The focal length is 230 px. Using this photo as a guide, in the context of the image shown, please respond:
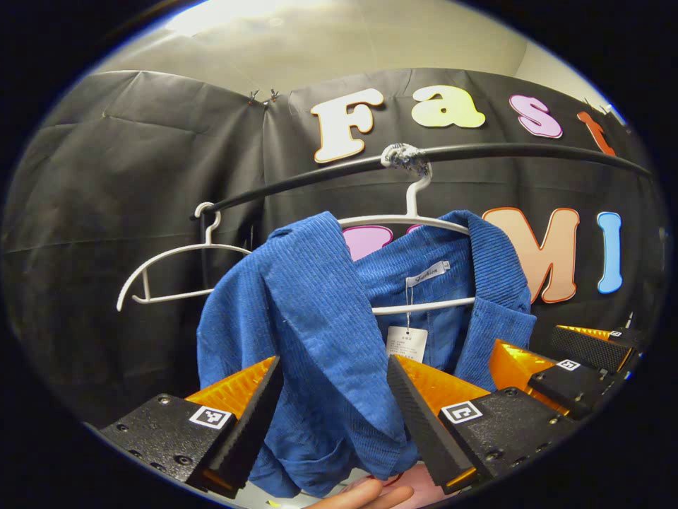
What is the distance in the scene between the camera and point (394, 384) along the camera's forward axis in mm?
116

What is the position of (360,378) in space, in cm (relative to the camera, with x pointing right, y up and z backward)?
(1.6, -9.7, -13.4)

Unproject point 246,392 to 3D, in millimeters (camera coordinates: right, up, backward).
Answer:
(-47, -79, -88)

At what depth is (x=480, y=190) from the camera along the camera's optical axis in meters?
0.469

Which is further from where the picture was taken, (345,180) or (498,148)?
(345,180)

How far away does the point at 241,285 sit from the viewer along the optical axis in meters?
0.155

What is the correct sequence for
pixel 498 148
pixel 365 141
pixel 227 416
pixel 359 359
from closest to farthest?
1. pixel 227 416
2. pixel 359 359
3. pixel 498 148
4. pixel 365 141

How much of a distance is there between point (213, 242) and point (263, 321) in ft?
1.692

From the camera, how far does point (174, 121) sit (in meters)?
0.453

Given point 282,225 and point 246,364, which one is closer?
point 246,364

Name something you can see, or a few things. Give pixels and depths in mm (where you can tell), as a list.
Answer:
- empty white hanger (162, 276)
- blue corduroy shirt (318, 311): 142 mm
- black rail (515, 150)
- paper tag (406, 344): 203 mm

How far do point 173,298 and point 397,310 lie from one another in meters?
0.319

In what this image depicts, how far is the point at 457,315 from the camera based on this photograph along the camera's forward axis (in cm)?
19.8

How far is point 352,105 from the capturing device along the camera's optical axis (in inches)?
25.71

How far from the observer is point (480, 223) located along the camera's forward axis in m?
0.188

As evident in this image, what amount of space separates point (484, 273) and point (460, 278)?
2.9 cm

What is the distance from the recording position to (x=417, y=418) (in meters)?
0.071

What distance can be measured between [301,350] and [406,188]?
0.536m
